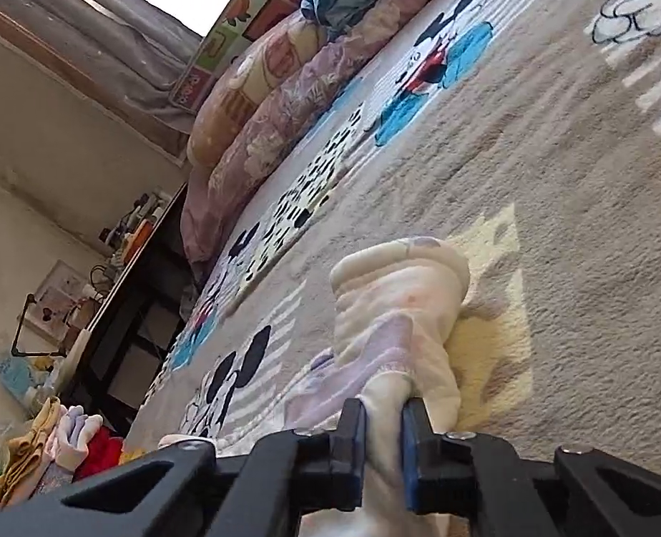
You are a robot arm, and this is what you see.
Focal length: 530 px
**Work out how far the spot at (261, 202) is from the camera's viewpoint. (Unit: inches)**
about 47.6 in

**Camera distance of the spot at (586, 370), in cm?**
about 15.5 cm

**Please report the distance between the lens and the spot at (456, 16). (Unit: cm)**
about 67.1 cm

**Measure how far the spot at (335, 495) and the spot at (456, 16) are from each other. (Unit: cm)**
about 72.1 cm

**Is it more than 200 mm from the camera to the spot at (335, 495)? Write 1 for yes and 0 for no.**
0

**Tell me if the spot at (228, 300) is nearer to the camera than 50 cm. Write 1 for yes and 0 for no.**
0

